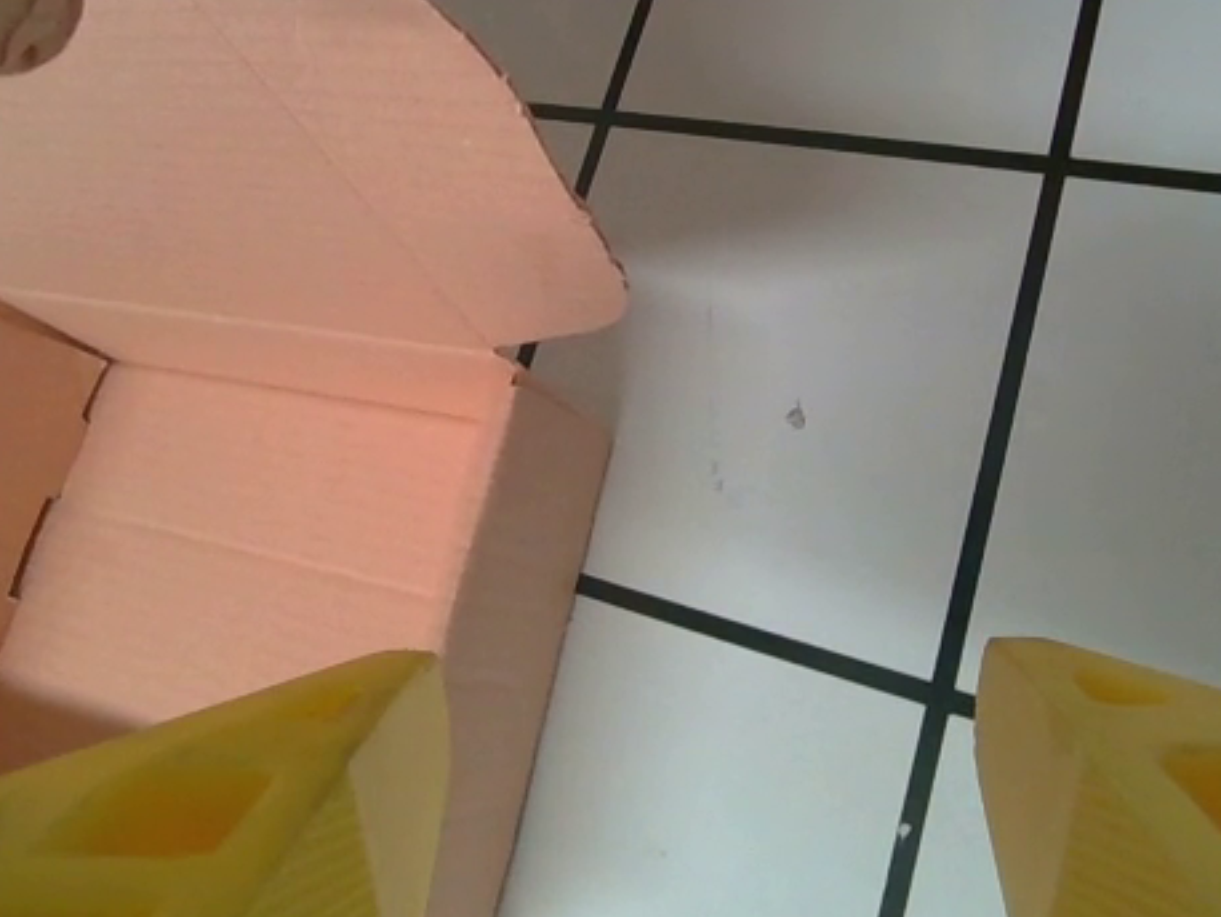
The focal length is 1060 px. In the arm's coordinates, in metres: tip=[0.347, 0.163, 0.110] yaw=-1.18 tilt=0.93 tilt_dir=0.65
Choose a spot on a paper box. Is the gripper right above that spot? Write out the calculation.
Paper box: pixel (225, 454)
Going straight down, the gripper lands at: (897, 735)
Error right in the image ≈ -0.151 m
Error up in the image ≈ 0.066 m
Image right, in the arm's axes = (cos(yaw), sin(yaw)) = (cos(-1.18), sin(-1.18)) = (0.381, -0.925)
Image up, in the arm's axes = (-sin(yaw), cos(yaw)) = (0.925, 0.381)
Move = error right × image right + error up × image up = -0.151 × (0.381, -0.925) + 0.066 × (0.925, 0.381) = (0.004, 0.165) m
Goal = tip + move = (0.347, 0.163) + (0.004, 0.165) = (0.351, 0.328) m
Length of the move = √(0.004² + 0.165²) = 0.165 m
Lined up (within 0.02 m)? 0.165 ≥ 0.02, so no
